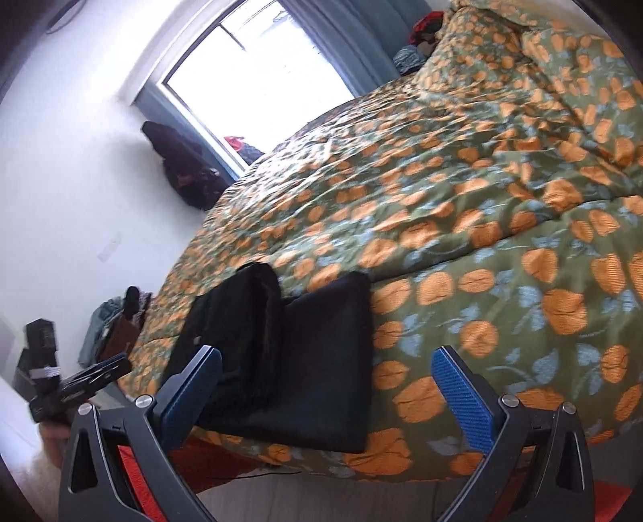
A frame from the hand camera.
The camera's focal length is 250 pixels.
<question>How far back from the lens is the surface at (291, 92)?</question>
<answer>Depth: 2152 mm.</answer>
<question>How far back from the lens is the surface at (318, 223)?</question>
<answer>Depth: 467 mm.</answer>
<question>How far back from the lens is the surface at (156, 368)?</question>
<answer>Depth: 458 mm.</answer>
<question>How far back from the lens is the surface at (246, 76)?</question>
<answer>Depth: 2059 mm.</answer>
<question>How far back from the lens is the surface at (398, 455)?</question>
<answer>Depth: 142 mm.</answer>
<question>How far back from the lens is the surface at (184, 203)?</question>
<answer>Depth: 2480 mm.</answer>
